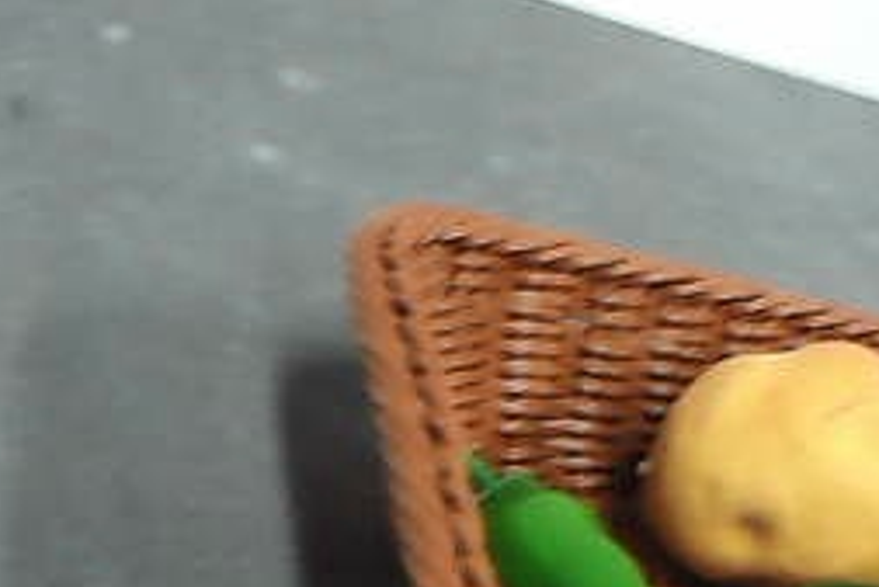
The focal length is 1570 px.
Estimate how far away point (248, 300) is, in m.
0.432
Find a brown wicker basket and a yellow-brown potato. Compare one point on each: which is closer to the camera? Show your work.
Brown wicker basket: at (529, 345), depth: about 39.2 cm
Yellow-brown potato: at (828, 460), depth: about 35.1 cm
Compare the depths: 35.1 < 39.2
Closer: yellow-brown potato
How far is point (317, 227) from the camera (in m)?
0.485
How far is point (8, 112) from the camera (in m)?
0.470
